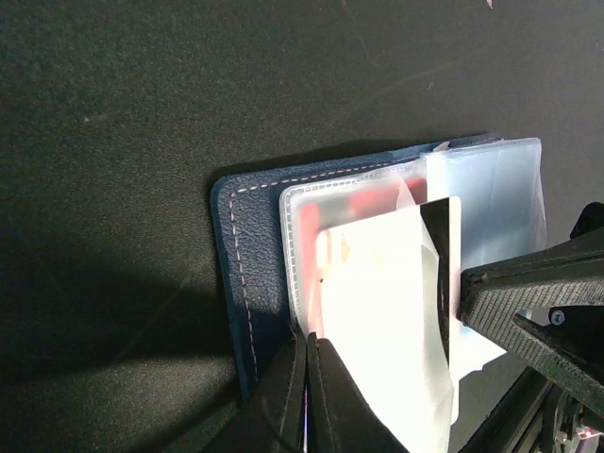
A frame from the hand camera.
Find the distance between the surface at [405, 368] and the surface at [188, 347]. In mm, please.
74 millimeters
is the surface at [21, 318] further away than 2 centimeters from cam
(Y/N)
Y
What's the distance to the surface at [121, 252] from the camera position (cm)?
6.8 centimeters
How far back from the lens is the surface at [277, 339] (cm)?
9.2 centimeters
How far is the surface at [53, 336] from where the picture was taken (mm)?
62 millimeters
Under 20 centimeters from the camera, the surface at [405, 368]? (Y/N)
Y
